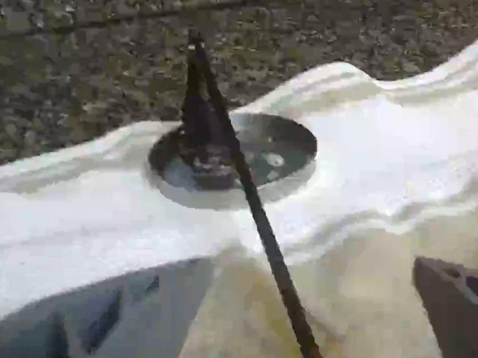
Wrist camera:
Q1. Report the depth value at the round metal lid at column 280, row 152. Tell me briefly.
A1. 27.2 centimeters or so.

